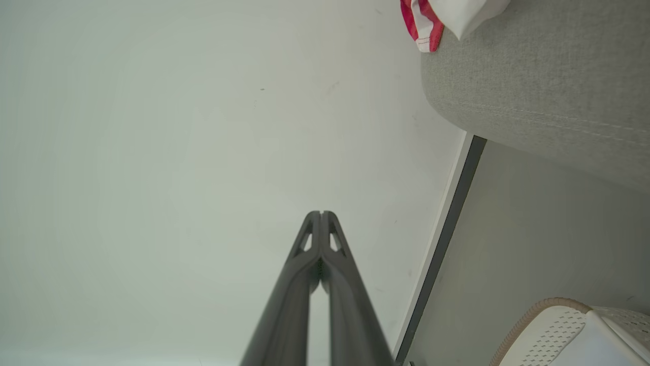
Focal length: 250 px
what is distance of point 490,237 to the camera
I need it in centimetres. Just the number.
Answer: 62.7
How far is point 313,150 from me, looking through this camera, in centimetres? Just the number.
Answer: 64.2
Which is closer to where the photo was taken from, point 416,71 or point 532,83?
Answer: point 532,83
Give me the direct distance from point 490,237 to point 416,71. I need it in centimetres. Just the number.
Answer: 45.5
